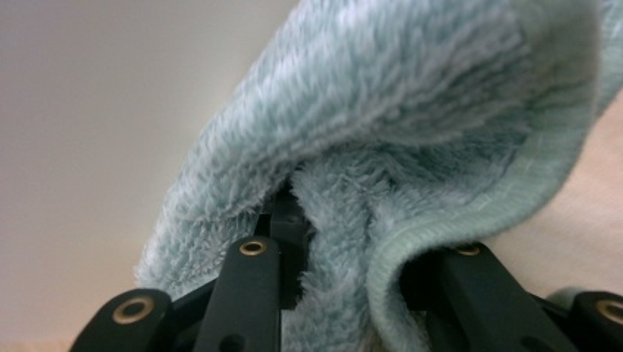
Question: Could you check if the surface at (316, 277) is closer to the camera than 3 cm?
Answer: no

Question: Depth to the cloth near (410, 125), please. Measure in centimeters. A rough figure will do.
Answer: 7 cm.

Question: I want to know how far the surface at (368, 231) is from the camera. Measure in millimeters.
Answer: Maybe 79 mm.

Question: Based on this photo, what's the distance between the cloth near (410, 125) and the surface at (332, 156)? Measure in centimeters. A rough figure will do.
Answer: Close to 2 cm.

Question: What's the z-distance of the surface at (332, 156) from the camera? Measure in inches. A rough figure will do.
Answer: Looks like 3 in.

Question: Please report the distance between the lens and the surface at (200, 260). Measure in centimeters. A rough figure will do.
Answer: Estimated at 9 cm.

